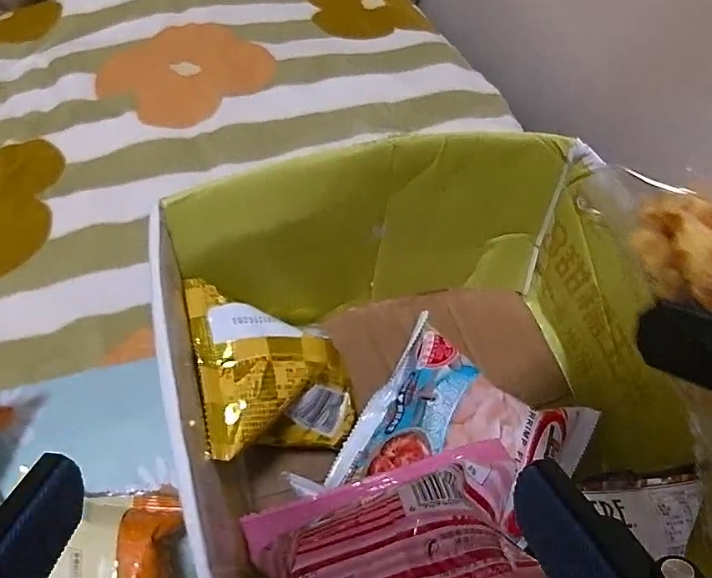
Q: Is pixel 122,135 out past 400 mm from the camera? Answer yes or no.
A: Yes
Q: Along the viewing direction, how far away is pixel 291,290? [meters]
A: ~0.287 m
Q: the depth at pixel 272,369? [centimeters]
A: ~22.0 cm
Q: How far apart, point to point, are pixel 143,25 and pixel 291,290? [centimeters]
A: ~77.4 cm
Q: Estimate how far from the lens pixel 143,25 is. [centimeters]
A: ~78.7 cm
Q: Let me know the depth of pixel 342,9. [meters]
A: ~0.908 m
